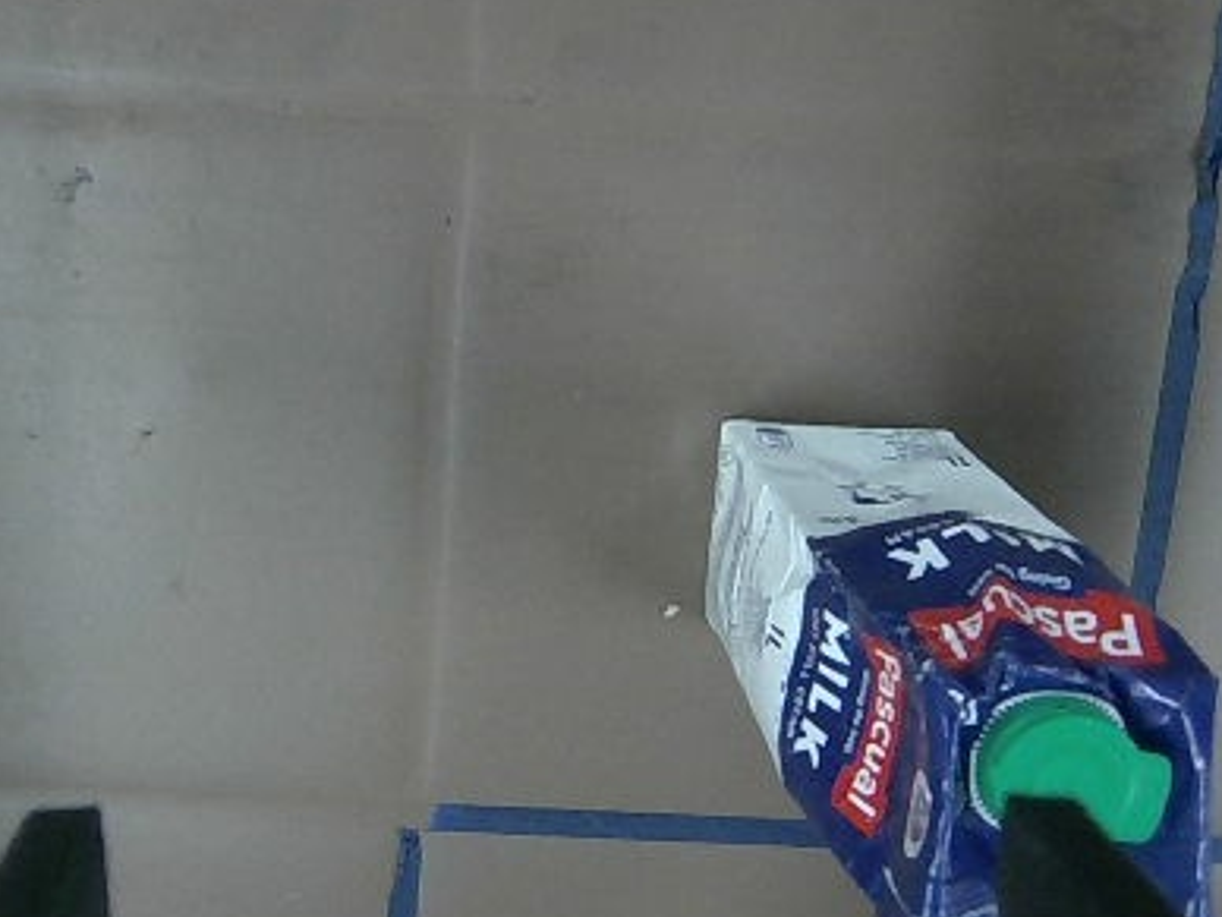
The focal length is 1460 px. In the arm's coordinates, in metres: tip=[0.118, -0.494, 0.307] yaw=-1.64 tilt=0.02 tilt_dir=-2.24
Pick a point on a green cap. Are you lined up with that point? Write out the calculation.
Green cap: at (1047, 742)
Where the gripper would land: (466, 388)
Gap right in the picture ~ 0.107 m
Gap up in the picture ~ -0.041 m
Picture right, in the arm's axes = (cos(yaw), sin(yaw)) = (cos(-1.64), sin(-1.64)) = (-0.069, -0.998)
Picture up, in the arm's axes = (-sin(yaw), cos(yaw)) = (0.998, -0.069)
Move = gap right * picture right + gap up * picture up = 0.107 * (-0.069, -0.998) + (-0.041) * (0.998, -0.069) = (-0.048, -0.104) m
New position = tip + move = (0.118, -0.494) + (-0.048, -0.104) = (0.070, -0.598) m
Distance to move = sqrt((-0.048)**2 + (-0.104)**2) = 0.115 m
Lined up (within 0.02 m)? 0.115 >= 0.02, so no
